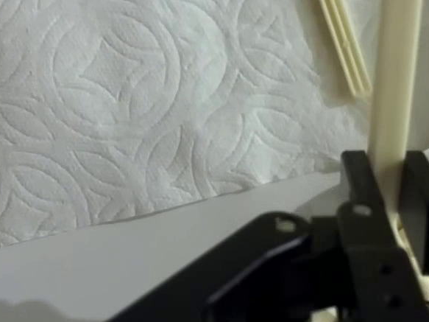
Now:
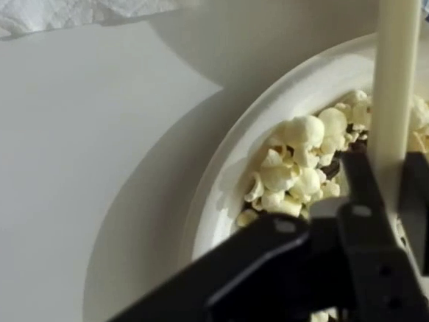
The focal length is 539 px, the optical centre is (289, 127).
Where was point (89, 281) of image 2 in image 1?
out of view
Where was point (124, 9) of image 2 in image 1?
hidden
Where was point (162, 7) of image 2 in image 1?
hidden
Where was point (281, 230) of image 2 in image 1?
on the gripper
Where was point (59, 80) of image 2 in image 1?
hidden
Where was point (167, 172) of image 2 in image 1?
hidden
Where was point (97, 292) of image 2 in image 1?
out of view
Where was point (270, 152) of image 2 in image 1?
out of view
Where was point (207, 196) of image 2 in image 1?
out of view
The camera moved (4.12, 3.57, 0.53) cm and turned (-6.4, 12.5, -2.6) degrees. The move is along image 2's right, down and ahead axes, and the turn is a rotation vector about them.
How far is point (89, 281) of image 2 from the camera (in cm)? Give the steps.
In image 1: out of view, so can't triangulate
Estimated depth ≈ 23.9 cm
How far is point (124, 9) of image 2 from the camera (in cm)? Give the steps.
In image 1: hidden, so can't triangulate
Estimated depth ≈ 22.3 cm
